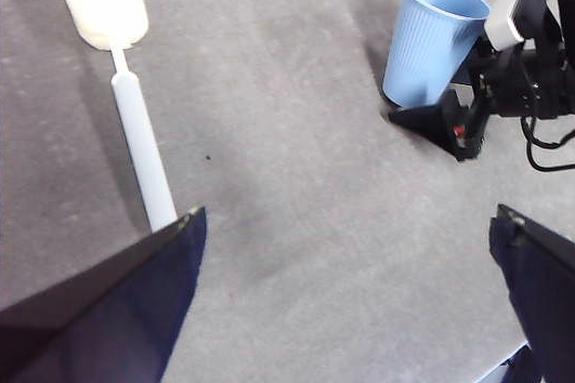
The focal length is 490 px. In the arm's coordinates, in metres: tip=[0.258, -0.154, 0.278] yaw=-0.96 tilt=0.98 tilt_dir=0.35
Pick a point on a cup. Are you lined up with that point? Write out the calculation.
Cup: at (429, 42)
Where the gripper would land if it went straight down: (211, 369)
Gap right in the picture ≈ 0.137 m
Gap up in the picture ≈ 0.250 m
Picture right, in the arm's axes = (cos(yaw), sin(yaw)) = (cos(-0.96), sin(-0.96)) = (0.574, -0.819)
Picture up, in the arm's axes = (-sin(yaw), cos(yaw)) = (0.819, 0.574)
Move = gap right × picture right + gap up × picture up = 0.137 × (0.574, -0.819) + 0.250 × (0.819, 0.574) = (0.283, 0.031) m
New position = tip + move = (0.258, -0.154) + (0.283, 0.031) = (0.541, -0.123) m
Distance to move = √(0.283² + 0.031²) = 0.285 m
Lined up (within 0.02 m)? 0.285 ≥ 0.02, so no
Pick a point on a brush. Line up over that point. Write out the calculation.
Brush: at (138, 135)
Where the gripper would land if it went straight down: (211, 369)
Gap right in the picture ≈ -0.079 m
Gap up in the picture ≈ 0.152 m
Picture right, in the arm's axes = (cos(yaw), sin(yaw)) = (cos(-0.96), sin(-0.96)) = (0.574, -0.819)
Picture up, in the arm's axes = (-sin(yaw), cos(yaw)) = (0.819, 0.574)
Move = gap right × picture right + gap up × picture up = -0.079 × (0.574, -0.819) + 0.152 × (0.819, 0.574) = (0.079, 0.152) m
New position = tip + move = (0.258, -0.154) + (0.079, 0.152) = (0.337, -0.002) m
Distance to move = √(0.079² + 0.152²) = 0.171 m
Already lined up (within 0.02 m)? 0.171 ≥ 0.02, so no
